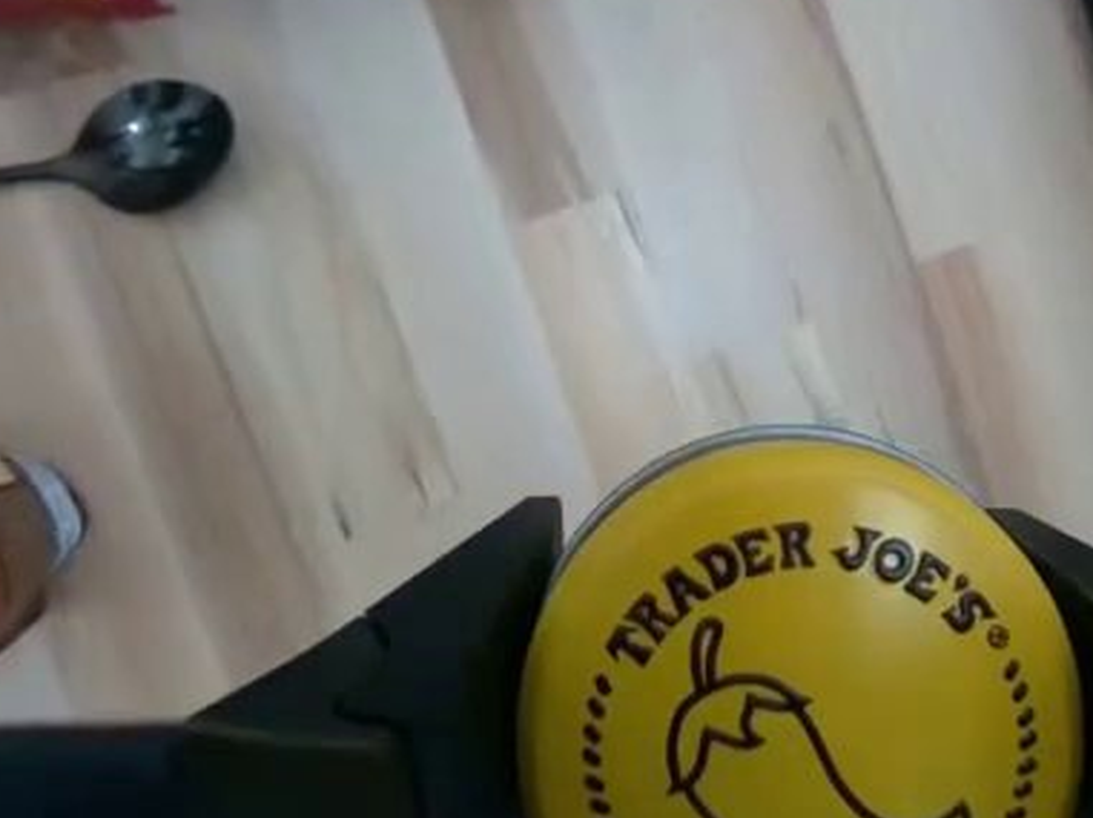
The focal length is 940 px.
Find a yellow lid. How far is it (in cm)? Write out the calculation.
Position in the image: (798, 678)
Endpoints: (529, 664), (1071, 664)
Size in the image = 1071 - 529 = 542 px
Actual size ≈ 4.5 cm
Depth = focal length · actual size / size in the image = 940 · 4.5 / 542 = 7.8 cm
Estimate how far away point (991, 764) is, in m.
0.08
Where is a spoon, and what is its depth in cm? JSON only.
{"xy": [156, 139], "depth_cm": 27.1}
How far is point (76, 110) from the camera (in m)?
0.29
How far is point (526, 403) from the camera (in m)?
0.31
